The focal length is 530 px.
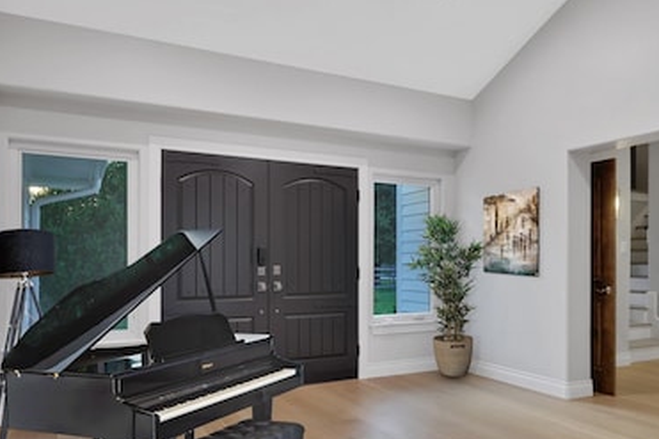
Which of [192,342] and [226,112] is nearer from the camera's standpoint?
[192,342]

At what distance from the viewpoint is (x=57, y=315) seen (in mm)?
2268

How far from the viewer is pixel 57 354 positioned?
2.10m

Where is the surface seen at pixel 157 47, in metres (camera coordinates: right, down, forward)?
(-1.44, -1.41, 4.53)

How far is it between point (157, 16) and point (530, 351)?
15.0ft

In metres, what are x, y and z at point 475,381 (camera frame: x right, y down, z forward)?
(1.54, 1.73, 5.58)

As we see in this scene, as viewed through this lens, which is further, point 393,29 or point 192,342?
point 393,29

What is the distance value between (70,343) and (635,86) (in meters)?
4.70

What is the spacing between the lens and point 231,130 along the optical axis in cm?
515

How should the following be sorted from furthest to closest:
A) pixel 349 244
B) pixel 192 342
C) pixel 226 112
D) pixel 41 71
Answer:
pixel 349 244 → pixel 226 112 → pixel 41 71 → pixel 192 342

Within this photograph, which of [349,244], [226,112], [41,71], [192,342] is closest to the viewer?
[192,342]

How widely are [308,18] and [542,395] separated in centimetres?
407

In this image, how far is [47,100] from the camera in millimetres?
4337

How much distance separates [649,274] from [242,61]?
21.2ft

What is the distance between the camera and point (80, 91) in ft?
13.8

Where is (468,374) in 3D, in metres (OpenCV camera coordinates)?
(1.55, 1.75, 5.89)

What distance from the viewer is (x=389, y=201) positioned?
20.4ft

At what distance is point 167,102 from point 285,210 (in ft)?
5.01

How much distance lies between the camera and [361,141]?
585cm

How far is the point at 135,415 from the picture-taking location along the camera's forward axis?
6.40ft

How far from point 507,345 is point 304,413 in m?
2.42

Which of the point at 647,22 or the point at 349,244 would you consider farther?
the point at 349,244

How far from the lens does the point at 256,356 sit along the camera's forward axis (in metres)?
2.80
